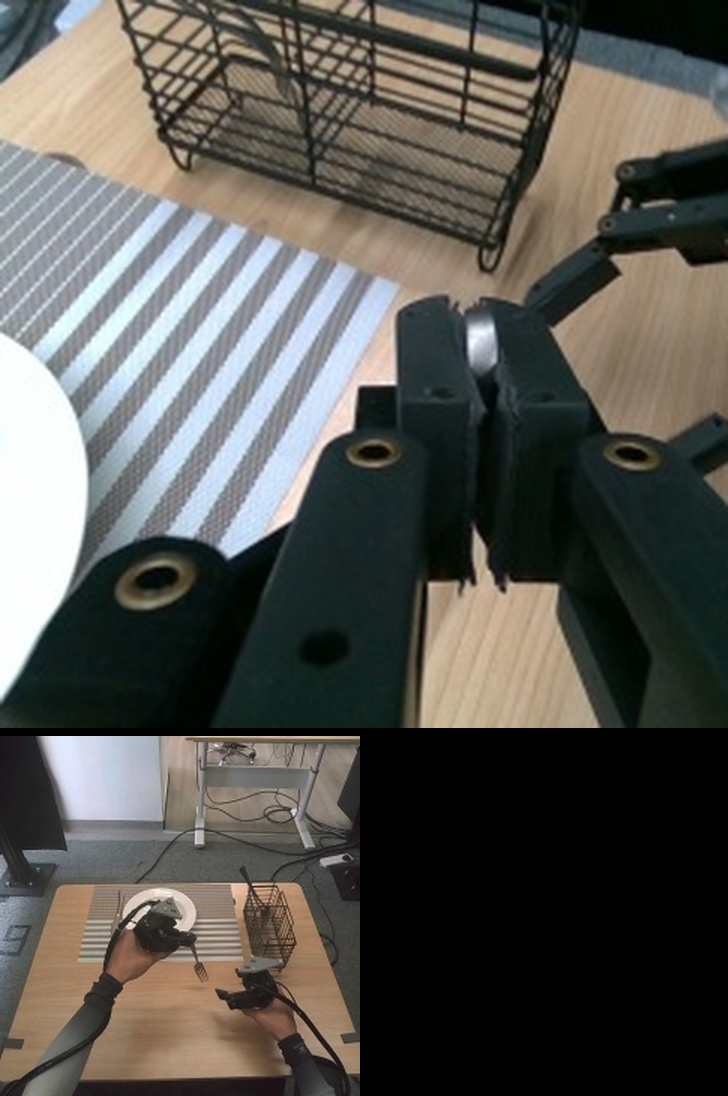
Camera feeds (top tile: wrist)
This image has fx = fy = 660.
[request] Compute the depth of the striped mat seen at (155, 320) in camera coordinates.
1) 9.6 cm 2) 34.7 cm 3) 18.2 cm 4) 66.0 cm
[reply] 2
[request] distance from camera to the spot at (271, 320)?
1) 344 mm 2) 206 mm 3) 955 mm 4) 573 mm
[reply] 1
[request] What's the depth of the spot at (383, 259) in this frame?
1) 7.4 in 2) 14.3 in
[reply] 2
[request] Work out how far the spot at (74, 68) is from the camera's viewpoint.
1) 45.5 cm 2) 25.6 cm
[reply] 1
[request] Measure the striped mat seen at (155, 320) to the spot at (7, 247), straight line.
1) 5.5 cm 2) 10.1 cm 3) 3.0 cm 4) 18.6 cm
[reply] 2
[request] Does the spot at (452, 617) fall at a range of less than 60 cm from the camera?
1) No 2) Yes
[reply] 2
